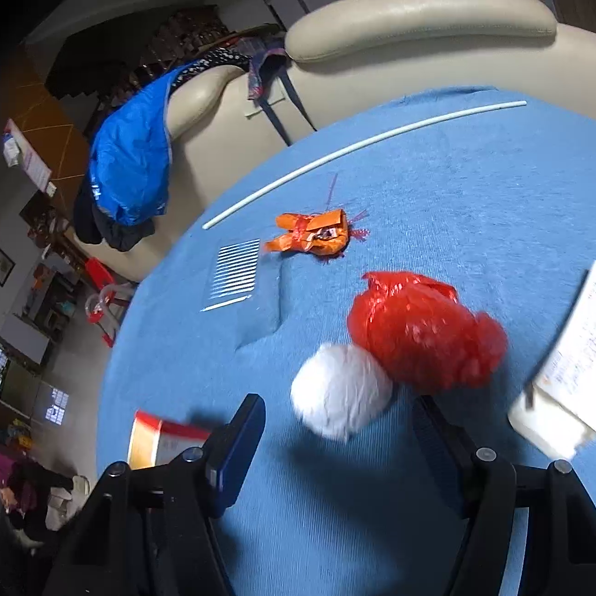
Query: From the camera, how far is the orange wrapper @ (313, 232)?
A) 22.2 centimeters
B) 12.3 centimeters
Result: A)
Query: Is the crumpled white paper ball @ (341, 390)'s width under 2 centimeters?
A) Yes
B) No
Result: B)
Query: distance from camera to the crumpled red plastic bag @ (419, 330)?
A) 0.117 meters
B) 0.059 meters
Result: A)
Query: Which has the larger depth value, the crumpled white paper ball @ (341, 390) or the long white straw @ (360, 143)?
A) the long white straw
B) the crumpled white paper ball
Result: A)
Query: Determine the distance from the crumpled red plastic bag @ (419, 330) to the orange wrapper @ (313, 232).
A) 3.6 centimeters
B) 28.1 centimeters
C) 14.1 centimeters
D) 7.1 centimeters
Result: C)
